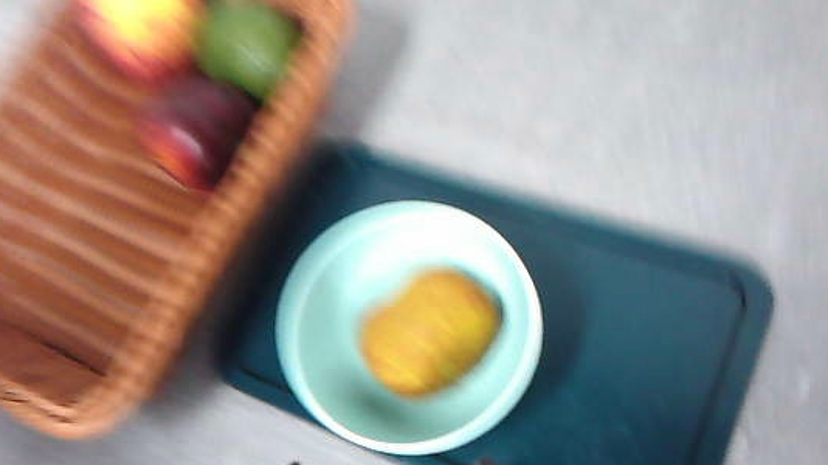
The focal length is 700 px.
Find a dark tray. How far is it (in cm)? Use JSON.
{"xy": [617, 431], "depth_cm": 34.4}
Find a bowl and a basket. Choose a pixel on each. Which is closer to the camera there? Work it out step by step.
Bowl: at (355, 265), depth ≈ 36.1 cm
Basket: at (56, 265), depth ≈ 44.4 cm
Depths: 36.1 < 44.4
Answer: bowl
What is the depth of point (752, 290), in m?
0.350
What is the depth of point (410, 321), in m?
0.337
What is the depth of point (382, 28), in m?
0.466
